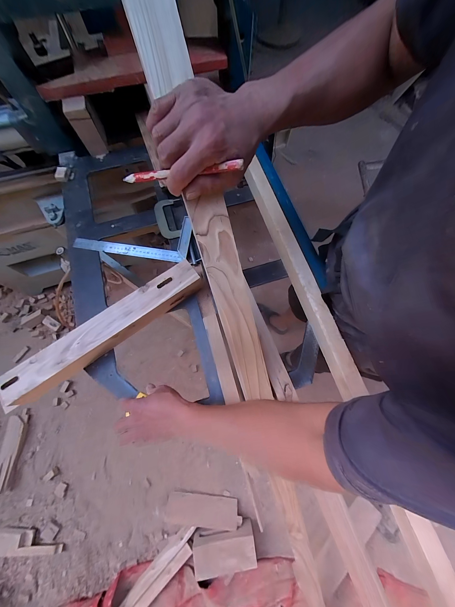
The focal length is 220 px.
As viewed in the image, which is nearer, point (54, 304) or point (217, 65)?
point (217, 65)

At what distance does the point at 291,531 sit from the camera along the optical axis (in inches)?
22.66

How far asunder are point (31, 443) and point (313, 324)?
5.030ft

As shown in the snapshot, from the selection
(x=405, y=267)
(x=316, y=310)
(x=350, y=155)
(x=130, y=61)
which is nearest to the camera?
(x=405, y=267)

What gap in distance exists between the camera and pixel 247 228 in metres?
1.452

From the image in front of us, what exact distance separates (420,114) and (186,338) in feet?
4.070

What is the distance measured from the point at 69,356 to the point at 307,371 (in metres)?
0.487

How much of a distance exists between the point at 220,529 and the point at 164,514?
0.878 feet

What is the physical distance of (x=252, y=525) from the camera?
3.373 feet

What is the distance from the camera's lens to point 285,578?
1.004 meters

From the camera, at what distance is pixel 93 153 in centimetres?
65.1

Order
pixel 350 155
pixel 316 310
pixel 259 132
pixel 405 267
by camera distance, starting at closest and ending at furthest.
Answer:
pixel 405 267 → pixel 259 132 → pixel 316 310 → pixel 350 155

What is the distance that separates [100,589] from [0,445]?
83.2cm

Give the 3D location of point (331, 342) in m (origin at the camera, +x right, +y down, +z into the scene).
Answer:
(0.214, 0.079, 0.448)

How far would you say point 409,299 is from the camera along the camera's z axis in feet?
0.676

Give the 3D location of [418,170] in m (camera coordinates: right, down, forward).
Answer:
(0.195, -0.136, 0.222)

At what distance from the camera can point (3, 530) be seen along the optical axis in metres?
1.024

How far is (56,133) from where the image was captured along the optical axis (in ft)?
1.990

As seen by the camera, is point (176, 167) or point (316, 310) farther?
point (316, 310)

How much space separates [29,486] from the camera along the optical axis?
1073 millimetres

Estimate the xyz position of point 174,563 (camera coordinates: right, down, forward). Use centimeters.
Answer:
(-23.9, 116.8, 97.6)

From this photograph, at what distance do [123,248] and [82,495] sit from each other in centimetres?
129.1

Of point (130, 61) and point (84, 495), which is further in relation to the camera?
point (84, 495)
